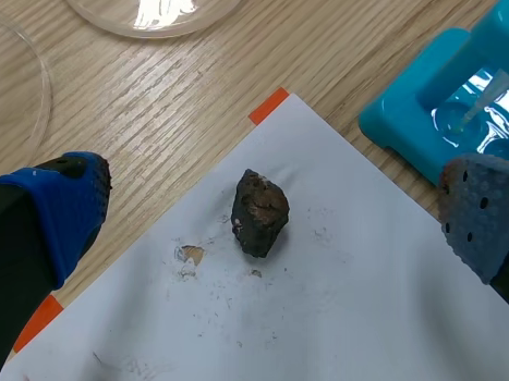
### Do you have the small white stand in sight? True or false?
False

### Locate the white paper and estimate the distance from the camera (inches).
342,336, 5.7 inches

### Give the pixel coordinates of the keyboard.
This image doesn't seem to have a keyboard in it.

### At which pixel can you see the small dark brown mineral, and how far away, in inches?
261,212, 5.4 inches

